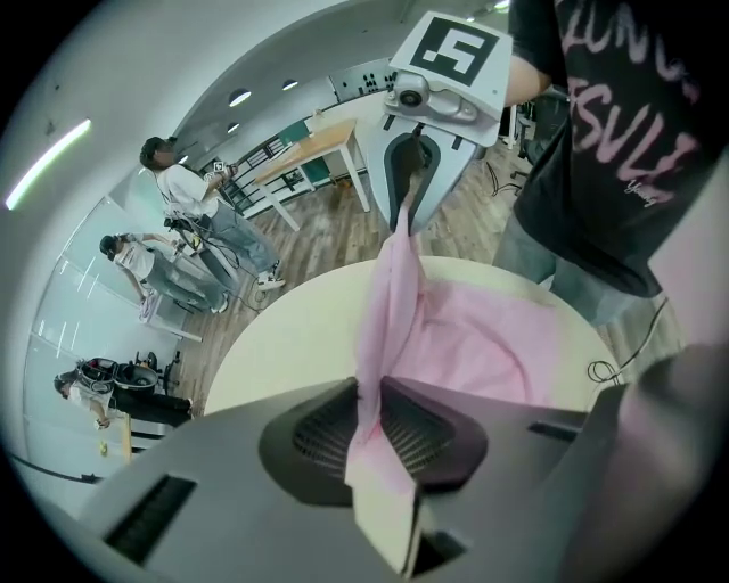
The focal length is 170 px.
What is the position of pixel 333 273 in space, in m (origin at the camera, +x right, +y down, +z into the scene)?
(-0.075, -0.048, 0.393)

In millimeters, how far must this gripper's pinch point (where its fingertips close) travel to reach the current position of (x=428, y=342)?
169

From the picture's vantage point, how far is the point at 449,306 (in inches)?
10.09

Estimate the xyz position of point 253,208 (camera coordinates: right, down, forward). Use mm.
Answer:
(-2069, -1582, 2648)

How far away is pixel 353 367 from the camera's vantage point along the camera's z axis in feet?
0.91

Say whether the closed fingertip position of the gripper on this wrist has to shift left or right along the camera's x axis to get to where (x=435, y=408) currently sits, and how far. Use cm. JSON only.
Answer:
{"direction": "right", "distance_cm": 2.4}

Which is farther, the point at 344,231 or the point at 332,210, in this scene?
the point at 332,210

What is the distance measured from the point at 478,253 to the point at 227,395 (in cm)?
146.9

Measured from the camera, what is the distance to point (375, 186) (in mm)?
158

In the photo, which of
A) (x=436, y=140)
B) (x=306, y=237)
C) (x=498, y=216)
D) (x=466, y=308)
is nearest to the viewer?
(x=436, y=140)

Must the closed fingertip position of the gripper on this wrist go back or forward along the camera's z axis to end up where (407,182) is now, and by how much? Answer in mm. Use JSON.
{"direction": "forward", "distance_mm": 57}

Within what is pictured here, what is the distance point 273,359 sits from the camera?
1.106ft

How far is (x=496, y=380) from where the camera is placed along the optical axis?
18.5 centimetres

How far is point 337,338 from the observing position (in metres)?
0.31

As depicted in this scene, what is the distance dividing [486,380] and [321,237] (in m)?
1.75

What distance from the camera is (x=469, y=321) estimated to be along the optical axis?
0.786ft

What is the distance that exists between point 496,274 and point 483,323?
10.7 centimetres

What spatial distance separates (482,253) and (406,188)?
1.19 meters

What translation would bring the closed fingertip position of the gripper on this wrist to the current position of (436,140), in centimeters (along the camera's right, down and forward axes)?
(5.6, -19.2, 0.7)

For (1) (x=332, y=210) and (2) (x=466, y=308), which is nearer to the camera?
(2) (x=466, y=308)

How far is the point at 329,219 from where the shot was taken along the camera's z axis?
5.841 ft

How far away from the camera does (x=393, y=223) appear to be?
163 mm

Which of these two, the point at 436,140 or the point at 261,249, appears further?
the point at 261,249

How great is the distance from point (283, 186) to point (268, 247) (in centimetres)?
169.8

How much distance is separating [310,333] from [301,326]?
1.23 inches

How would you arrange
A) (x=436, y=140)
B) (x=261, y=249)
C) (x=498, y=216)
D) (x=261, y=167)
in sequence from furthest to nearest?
1. (x=261, y=167)
2. (x=261, y=249)
3. (x=498, y=216)
4. (x=436, y=140)

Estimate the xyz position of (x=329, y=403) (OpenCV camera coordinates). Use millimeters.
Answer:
(-18, 55, 77)
